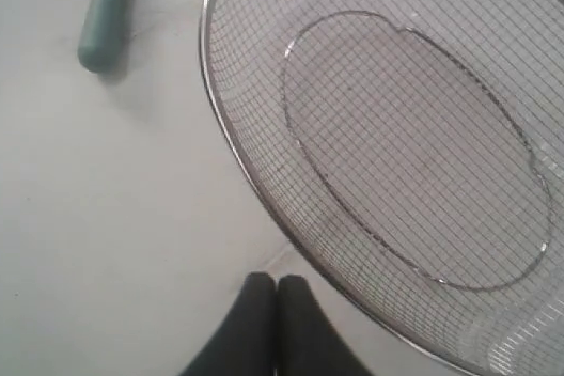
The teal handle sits 26.7 cm from the gripper's fingertips.
